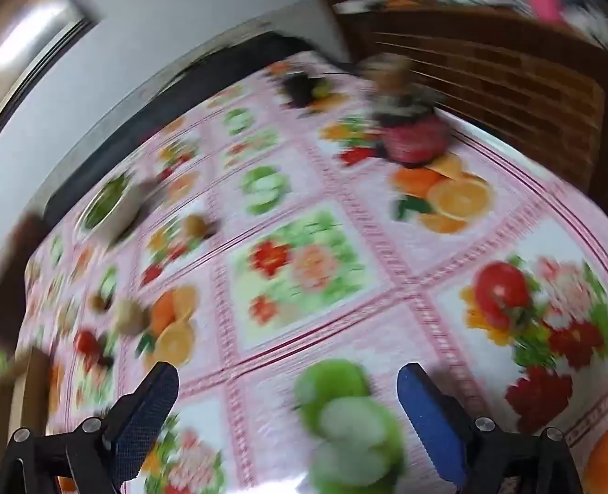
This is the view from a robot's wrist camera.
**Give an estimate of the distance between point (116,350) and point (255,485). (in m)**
0.204 meters

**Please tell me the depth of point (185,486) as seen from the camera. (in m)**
0.119 meters

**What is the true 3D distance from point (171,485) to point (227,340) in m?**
0.114 meters

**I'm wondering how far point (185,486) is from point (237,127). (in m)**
0.491 meters

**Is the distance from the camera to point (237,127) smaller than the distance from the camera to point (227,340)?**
No

